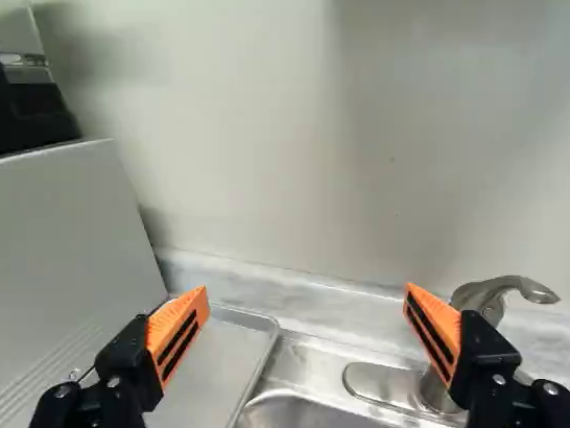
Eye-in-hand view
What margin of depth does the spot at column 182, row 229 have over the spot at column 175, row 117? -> Estimated 3.7 inches.
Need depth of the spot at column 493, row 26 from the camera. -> I'd estimate 9.5 inches.
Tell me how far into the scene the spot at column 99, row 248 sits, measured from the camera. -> 14.5 inches from the camera.
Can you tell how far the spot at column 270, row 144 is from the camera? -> It's about 14.6 inches away.
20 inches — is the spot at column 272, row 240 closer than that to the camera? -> yes
